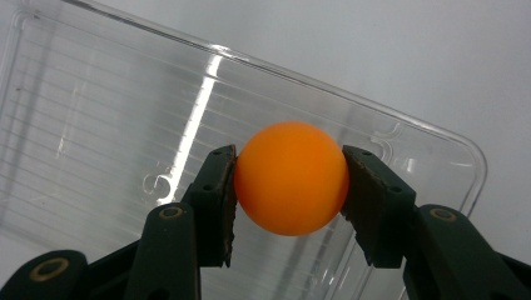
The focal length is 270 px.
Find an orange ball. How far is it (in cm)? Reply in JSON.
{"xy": [292, 171], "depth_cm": 7.5}
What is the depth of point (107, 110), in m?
0.183
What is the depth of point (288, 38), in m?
0.165
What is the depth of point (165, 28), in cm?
17.4
